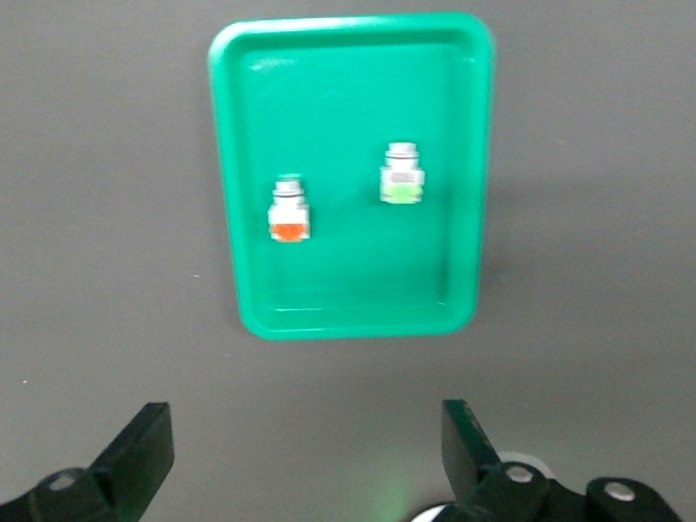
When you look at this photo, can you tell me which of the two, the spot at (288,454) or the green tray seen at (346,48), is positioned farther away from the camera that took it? The spot at (288,454).
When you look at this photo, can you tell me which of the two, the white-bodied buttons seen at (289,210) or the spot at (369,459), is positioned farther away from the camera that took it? The spot at (369,459).
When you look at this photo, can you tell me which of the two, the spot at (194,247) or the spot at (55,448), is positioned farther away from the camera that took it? The spot at (55,448).
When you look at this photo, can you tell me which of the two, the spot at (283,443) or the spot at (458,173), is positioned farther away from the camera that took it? The spot at (283,443).
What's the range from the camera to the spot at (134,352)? 564 mm.
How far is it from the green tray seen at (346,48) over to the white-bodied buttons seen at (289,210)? 168 mm.
